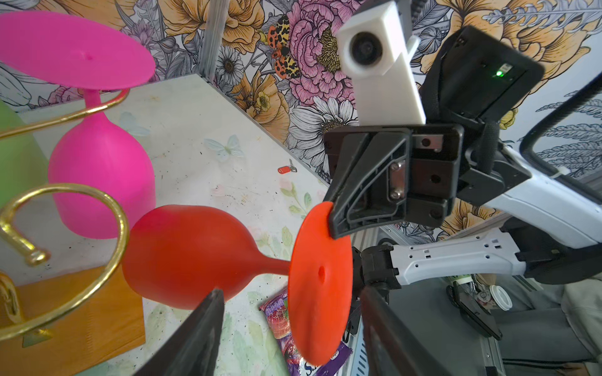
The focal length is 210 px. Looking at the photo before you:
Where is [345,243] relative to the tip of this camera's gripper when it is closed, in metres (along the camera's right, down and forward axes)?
(0.034, -0.012, 0.047)

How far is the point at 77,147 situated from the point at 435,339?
812 mm

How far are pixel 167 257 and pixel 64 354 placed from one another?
0.295 m

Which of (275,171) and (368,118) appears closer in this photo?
(368,118)

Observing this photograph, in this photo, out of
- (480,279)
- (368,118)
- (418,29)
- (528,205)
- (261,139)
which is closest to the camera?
(368,118)

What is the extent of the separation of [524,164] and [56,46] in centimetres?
40.1

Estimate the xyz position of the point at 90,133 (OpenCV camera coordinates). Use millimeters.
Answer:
(-162, -36, 168)

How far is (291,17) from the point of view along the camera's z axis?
1.979 feet

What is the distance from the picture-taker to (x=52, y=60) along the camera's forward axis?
11.9 cm

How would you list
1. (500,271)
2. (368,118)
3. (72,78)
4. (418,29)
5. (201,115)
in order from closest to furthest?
(72,78)
(368,118)
(500,271)
(418,29)
(201,115)

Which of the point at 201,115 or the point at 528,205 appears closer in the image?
the point at 528,205

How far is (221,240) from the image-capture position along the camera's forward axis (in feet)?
0.451

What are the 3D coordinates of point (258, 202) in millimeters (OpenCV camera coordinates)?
(-96, 51, 561)

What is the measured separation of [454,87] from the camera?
18.1 cm

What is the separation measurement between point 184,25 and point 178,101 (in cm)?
21.2

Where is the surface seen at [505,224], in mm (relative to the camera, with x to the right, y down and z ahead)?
(359, 67, 360)

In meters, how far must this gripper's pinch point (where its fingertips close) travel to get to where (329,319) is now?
0.035

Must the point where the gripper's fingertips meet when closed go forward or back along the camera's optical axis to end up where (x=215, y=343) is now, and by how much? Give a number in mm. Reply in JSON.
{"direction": "back", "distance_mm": 23}

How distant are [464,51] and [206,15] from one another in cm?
75.8

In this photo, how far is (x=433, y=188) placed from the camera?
6.31 inches

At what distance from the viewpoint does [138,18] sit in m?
0.511

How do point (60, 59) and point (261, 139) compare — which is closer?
point (60, 59)

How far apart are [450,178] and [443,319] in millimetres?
701

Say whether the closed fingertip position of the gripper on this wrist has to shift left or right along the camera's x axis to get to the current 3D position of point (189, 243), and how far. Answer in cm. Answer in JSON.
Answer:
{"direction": "left", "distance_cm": 6.7}

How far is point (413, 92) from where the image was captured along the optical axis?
0.147m

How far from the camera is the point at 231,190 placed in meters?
0.544

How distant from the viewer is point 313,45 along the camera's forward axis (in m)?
0.614
